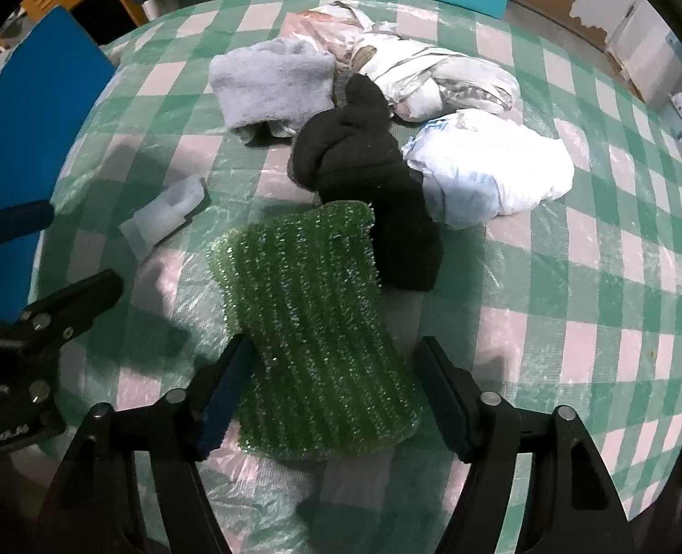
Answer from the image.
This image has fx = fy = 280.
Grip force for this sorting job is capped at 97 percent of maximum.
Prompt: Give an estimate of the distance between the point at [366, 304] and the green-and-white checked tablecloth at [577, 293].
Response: They're about 13.0 cm apart.

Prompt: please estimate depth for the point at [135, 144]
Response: It's roughly 13.3 cm from the lens.

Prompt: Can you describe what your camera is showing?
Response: A tabletop with a checked cover holds a green sparkly scrubbing pad between two dark gripper fingers, with a black cloth item, a grey folded cloth, crumpled white bundles and a small whitish piece around it.

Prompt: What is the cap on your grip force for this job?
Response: 97 percent of maximum

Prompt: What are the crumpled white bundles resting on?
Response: A checked tablecloth

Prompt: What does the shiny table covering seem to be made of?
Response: Plastic or vinyl

